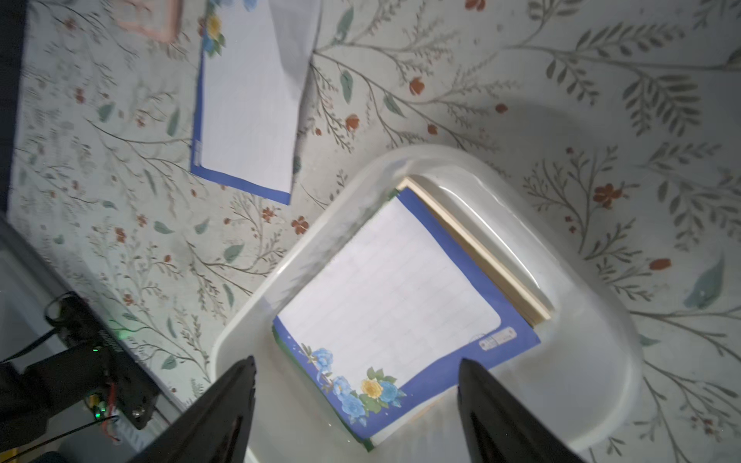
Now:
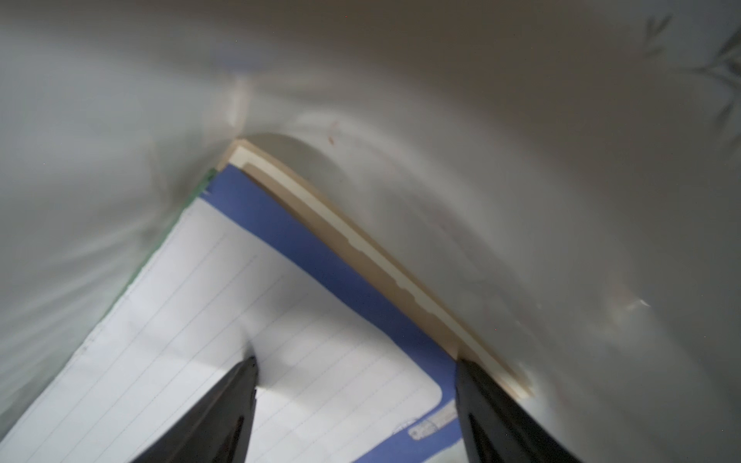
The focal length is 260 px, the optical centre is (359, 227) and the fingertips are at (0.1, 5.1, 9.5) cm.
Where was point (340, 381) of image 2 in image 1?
[442, 301]
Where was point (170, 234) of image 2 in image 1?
[375, 210]
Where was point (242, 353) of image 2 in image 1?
[394, 282]
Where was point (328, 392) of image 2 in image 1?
[435, 308]
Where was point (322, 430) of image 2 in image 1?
[427, 332]
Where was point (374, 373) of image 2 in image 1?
[460, 300]
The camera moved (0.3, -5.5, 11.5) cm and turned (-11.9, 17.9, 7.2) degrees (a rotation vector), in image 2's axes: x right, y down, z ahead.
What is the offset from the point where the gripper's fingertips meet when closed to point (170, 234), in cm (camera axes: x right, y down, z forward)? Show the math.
Same point in image 1: (375, 210)
Lens distortion: small
Without the rotation = (375, 210) rotated by (11.9, -17.9, -7.2) degrees = (285, 156)
Shift in x = 285 - 170 = 115 px
Pixels from centre = 285 - 359 = -74 px
Depth = (focal length · move right - pixels from centre · move ahead) / shift = (260 · 0.3 - (-74) · 11.5) / 115 = (78 - (-851)) / 115 = 929 / 115 = 8.1 cm
Right of the camera = (x - centre x) · depth / focal length = (170 - 359) · 8.1 / 260 = -5.9 cm
Down from the camera = (y - centre y) · depth / focal length = (234 - 227) · 8.1 / 260 = 0.2 cm
Offset = (right, down, depth) - fingertips = (-5.9, 0.2, 8.1) - (0.1, 5.1, 9.5) = (-6.0, -4.9, -1.4) cm
Would the fingertips close on that exact spot? no
